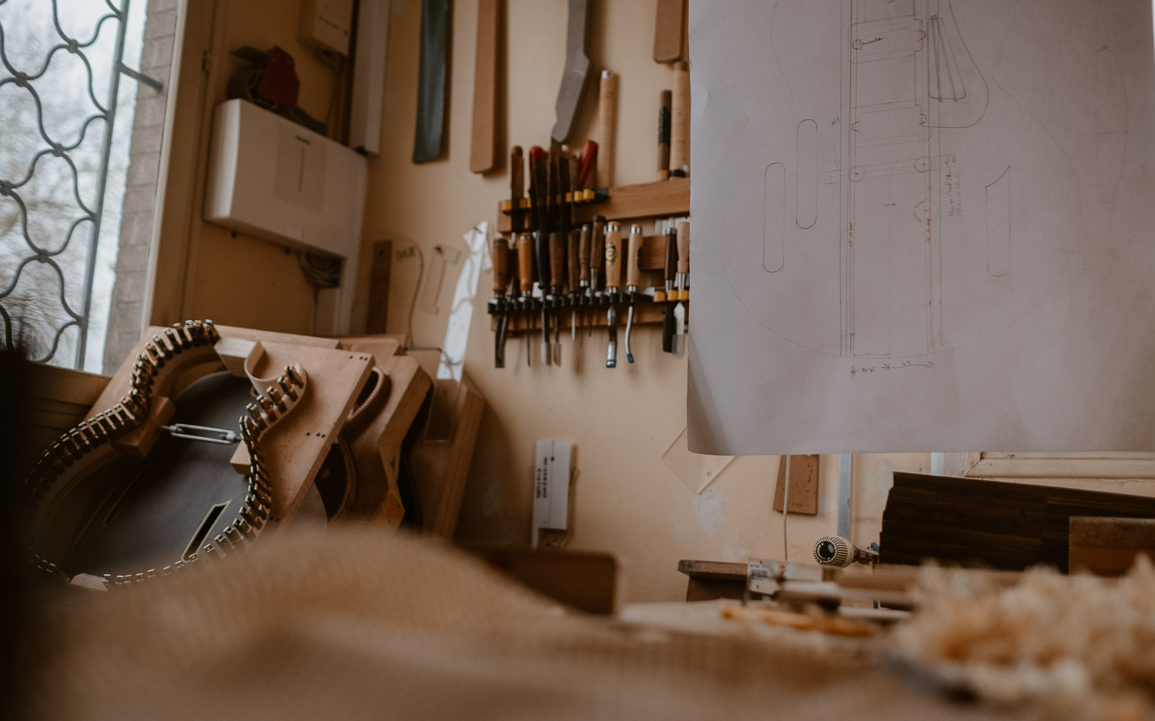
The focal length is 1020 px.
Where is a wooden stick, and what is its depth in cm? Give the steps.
Location: (607, 128)
Edge pixels: (604, 187), (609, 71)
Apparent size = √((609 − 604)² + (187 − 71)²) = 116 px
Physical size ≈ 21.2 cm
Distance from the camera = focal length × physical size / apparent size = 1020 × 21.2 / 116 = 186.4 cm
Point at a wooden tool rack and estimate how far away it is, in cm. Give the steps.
Location: (625, 215)
Edge pixels: (491, 328), (687, 194)
Apparent size = √((687 − 491)² + (328 − 194)²) = 237 px
Physical size ≈ 41.6 cm
Distance from the camera = focal length × physical size / apparent size = 1020 × 41.6 / 237 = 179.0 cm
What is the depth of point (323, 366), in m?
1.496
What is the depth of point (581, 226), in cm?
183.2
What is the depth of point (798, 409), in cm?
125.5
